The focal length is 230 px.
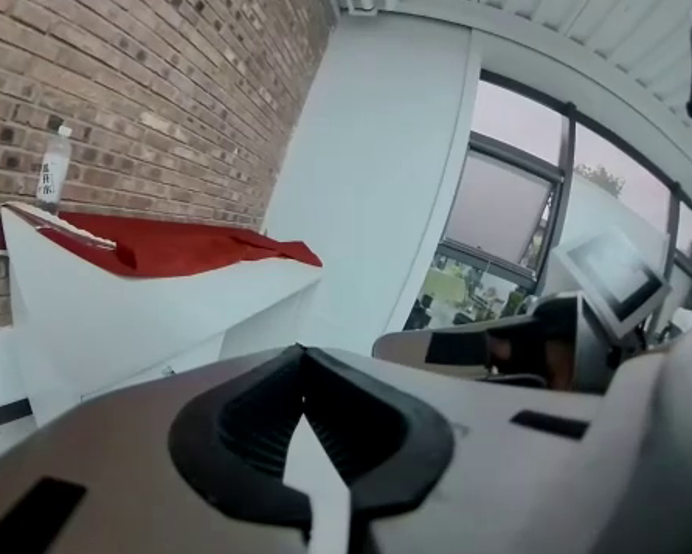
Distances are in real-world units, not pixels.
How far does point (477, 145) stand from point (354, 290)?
1433mm

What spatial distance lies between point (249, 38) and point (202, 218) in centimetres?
91.8

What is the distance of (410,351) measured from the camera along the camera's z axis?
0.15 metres

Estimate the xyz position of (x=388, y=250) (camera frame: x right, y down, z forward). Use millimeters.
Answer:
(273, -163, 1500)

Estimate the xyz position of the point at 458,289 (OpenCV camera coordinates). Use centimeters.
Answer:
(86.6, 11.2, 179.9)

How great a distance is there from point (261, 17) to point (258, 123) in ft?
1.85

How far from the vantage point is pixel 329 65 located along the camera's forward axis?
134.4cm

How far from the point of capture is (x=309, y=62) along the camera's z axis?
1208 mm

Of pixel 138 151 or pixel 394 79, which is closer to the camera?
pixel 138 151

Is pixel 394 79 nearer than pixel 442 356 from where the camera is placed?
No

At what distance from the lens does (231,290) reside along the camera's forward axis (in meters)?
0.47

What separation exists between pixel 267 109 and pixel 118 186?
932 millimetres

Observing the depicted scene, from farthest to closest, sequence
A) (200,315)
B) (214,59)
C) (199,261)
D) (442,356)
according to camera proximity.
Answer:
(214,59) > (199,261) > (200,315) > (442,356)

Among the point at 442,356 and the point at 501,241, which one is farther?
the point at 501,241

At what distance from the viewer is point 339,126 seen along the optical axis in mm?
1411

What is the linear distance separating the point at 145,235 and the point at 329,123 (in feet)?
4.68

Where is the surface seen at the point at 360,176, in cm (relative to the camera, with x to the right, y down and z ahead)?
(11.2, -65.3, 144.8)

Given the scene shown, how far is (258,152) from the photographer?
1162mm

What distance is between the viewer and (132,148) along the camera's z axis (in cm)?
48.4

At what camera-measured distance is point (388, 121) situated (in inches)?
54.11

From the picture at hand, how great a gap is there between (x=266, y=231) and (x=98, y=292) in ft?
4.62

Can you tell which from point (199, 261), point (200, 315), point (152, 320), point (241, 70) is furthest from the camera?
point (241, 70)

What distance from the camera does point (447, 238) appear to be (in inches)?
67.03
